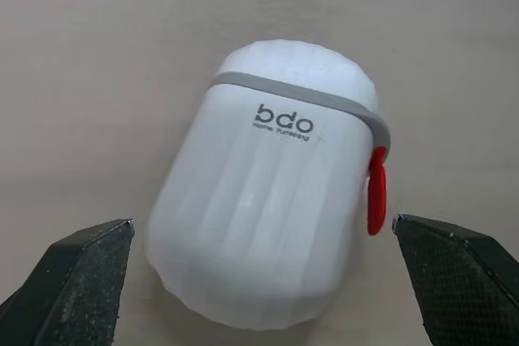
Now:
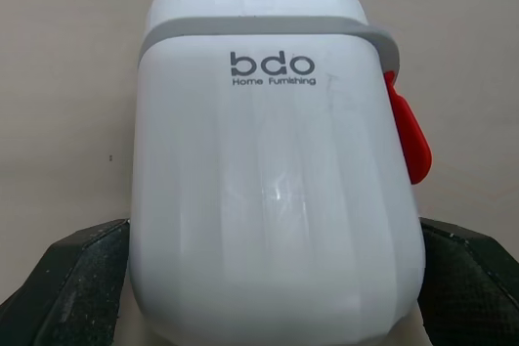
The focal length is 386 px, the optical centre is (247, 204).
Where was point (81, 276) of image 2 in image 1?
on the gripper
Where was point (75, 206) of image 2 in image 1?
hidden
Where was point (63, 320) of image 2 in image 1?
on the gripper
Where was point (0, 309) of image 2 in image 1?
on the gripper
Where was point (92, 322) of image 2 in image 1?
on the gripper
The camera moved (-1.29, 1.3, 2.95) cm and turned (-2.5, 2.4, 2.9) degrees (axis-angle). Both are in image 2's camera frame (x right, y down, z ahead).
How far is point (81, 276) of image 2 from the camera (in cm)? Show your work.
In image 1: it moves with the camera, so can't triangulate
Estimated depth ≈ 7.0 cm
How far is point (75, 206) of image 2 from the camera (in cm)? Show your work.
In image 1: hidden, so can't triangulate
Estimated depth ≈ 11.1 cm
